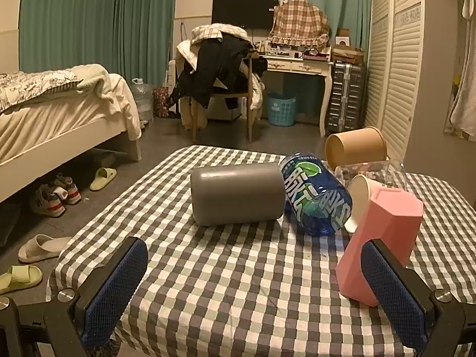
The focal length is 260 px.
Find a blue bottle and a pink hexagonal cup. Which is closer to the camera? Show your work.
Blue bottle: pixel (321, 204), depth ≈ 27.3 cm
Pink hexagonal cup: pixel (391, 219), depth ≈ 17.4 cm
Comparison: 17.4 < 27.3
Answer: pink hexagonal cup
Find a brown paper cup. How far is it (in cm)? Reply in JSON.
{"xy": [365, 144], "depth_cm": 42.3}
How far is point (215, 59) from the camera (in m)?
1.57
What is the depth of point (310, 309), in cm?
19.7
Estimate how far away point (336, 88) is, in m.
2.22
